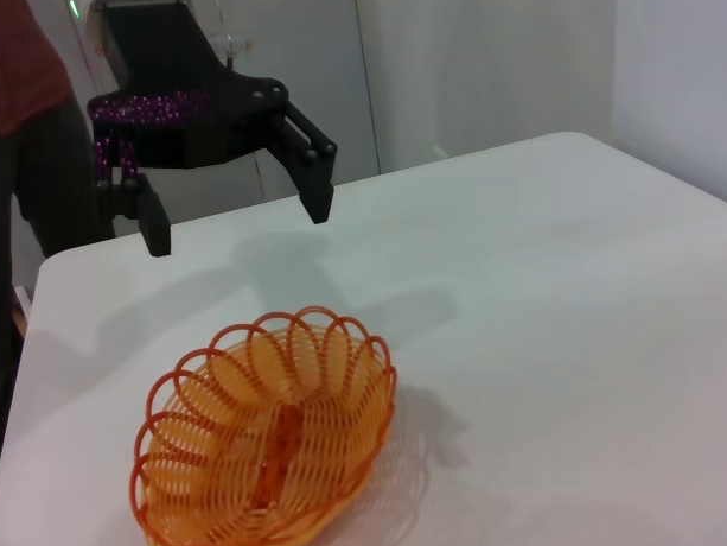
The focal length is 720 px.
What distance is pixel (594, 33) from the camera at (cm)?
Approximately 83.1 centimetres.

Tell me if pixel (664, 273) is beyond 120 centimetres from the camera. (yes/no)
No.

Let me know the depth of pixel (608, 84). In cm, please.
About 82.2 centimetres.

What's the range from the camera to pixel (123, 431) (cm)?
Estimated at 47.2 centimetres.

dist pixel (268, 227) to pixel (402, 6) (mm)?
The distance is about 980 millimetres.

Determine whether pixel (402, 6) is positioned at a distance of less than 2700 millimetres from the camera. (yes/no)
Yes.

